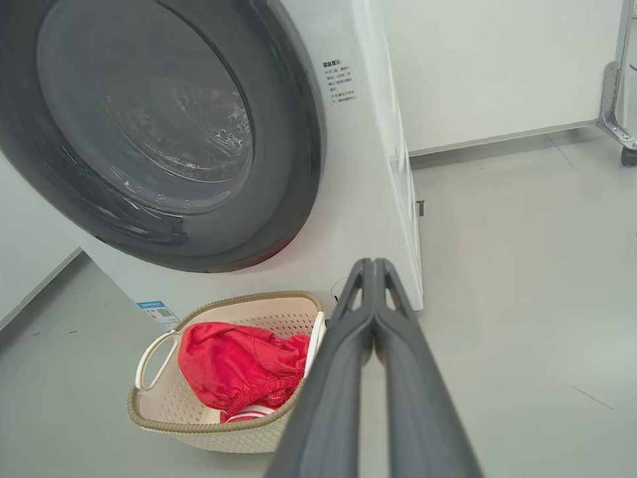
In the real scene, the point at (228, 293) and the door near (127, 127) are separated by 31.4 cm, point to point.
Seen from the camera, the point at (462, 234) lies at a depth of 78.9 cm.
The basket near (155, 411) appears at a camera distance of 50.5 cm.
Along the camera's viewing axis, the door near (127, 127) is 52.6 cm out.
The range from the camera to the point at (228, 293) is 64.5 cm.
Looking through the camera, the point at (45, 87) is about 48.7 cm away.
